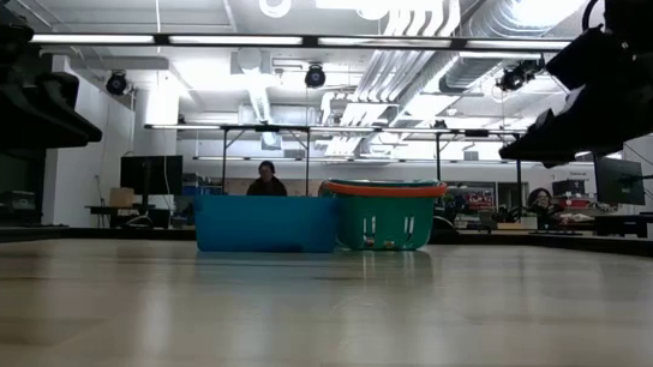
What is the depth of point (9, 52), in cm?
35.3
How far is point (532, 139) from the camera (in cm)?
37.0
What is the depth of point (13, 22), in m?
0.337
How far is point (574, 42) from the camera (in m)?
0.377
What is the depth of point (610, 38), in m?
0.352
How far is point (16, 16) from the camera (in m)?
0.349
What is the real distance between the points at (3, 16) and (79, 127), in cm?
10.7
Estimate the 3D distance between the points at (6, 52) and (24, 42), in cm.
1.9
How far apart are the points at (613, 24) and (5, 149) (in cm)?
55.1
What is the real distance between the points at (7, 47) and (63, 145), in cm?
9.9
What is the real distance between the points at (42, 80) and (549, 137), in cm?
50.6
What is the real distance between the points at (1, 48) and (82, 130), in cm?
9.1
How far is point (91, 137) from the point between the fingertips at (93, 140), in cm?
1.2
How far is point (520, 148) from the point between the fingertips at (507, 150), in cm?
1.7
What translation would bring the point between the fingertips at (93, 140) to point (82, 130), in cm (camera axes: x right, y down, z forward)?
-1.4, -1.1, 0.8
